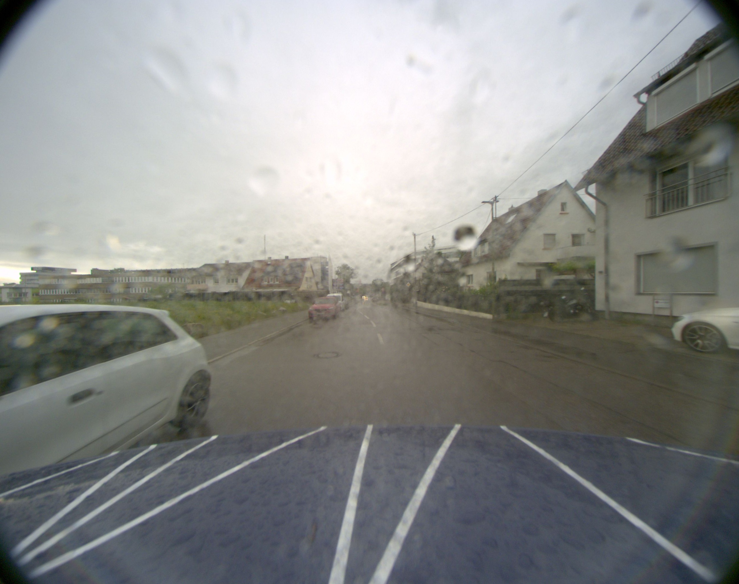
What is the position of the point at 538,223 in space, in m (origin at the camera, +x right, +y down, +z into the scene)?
(12.65, -5.41, 19.62)

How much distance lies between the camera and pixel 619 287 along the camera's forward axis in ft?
34.9

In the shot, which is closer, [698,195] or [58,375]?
[58,375]

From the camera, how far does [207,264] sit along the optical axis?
55.4m

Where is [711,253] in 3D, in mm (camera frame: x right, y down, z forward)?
(10421, -1265, 7945)

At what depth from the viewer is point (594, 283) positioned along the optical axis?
44.0 feet

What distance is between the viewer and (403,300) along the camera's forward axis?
46461 mm

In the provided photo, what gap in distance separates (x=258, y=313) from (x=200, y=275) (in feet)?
144

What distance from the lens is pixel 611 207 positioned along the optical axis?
10.9m

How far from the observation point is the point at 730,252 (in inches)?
291

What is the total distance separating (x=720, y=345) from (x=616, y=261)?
21.5 ft

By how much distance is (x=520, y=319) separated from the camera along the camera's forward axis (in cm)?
1285

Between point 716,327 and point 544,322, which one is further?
point 544,322

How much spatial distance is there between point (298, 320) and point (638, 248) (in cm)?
1703

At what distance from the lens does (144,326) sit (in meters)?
2.87

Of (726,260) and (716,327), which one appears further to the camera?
(726,260)

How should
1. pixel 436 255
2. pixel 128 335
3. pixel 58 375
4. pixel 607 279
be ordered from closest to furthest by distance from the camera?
pixel 58 375
pixel 128 335
pixel 607 279
pixel 436 255

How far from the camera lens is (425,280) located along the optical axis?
45.6 m

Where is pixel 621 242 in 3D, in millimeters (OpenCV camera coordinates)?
(10145, -2117, 10488)

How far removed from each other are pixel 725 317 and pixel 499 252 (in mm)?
16116

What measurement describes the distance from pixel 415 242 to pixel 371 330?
23.9 metres

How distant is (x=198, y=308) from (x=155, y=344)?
2363 cm

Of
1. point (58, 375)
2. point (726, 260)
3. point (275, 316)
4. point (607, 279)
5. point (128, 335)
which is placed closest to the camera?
point (58, 375)
